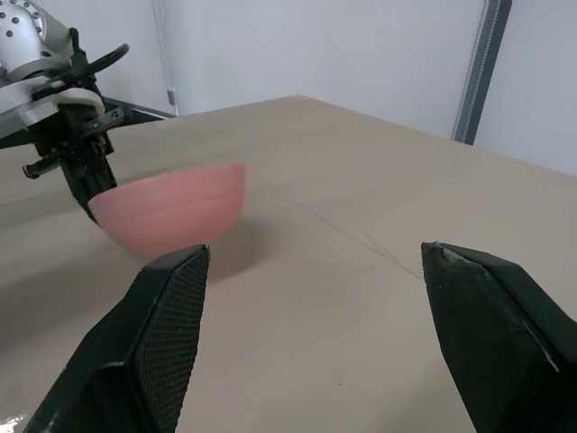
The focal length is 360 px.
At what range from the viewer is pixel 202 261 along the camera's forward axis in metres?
0.10

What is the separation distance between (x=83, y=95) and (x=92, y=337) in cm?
31.0

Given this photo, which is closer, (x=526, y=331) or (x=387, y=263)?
(x=526, y=331)

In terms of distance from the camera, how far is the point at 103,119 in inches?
12.90

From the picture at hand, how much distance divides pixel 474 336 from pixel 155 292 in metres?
0.07

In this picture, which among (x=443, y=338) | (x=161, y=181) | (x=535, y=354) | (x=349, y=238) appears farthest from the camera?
(x=349, y=238)

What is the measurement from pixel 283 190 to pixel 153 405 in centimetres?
42.2

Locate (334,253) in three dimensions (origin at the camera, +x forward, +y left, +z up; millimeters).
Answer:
(369, -53, -38)

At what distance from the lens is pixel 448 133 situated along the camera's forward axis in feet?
2.86

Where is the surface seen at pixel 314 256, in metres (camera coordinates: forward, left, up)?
(0.363, -0.031, -0.041)

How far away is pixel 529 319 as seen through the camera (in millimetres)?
61

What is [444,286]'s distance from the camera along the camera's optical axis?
0.284ft

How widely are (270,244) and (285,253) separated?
0.02 meters

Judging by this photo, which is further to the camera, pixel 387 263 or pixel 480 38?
pixel 480 38

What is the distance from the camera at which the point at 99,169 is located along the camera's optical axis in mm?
334

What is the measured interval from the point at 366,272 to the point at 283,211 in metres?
0.14

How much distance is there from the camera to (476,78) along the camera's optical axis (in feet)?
2.66

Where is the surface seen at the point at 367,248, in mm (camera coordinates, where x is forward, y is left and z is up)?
(376, -88, -34)

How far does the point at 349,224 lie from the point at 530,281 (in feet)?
1.14

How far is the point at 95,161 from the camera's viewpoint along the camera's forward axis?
33.0 centimetres

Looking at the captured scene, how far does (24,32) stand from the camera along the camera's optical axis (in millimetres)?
312

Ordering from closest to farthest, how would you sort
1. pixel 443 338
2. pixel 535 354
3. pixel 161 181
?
pixel 535 354 → pixel 443 338 → pixel 161 181

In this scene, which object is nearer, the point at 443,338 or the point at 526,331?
the point at 526,331
